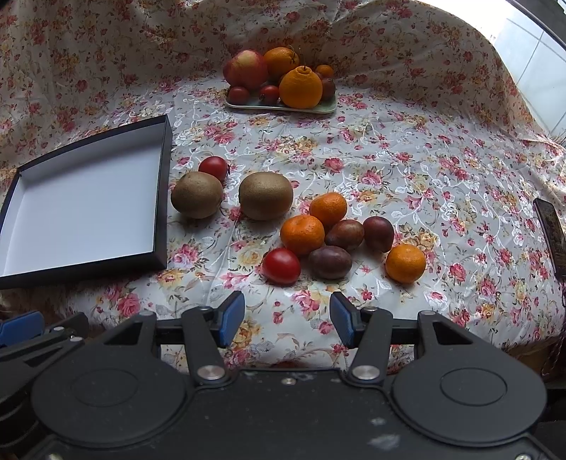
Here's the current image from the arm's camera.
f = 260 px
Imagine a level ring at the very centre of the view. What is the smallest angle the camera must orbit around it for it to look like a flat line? ~60°
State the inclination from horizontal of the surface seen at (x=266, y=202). ~50°
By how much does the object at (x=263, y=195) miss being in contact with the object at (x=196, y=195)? ~0.02 metres
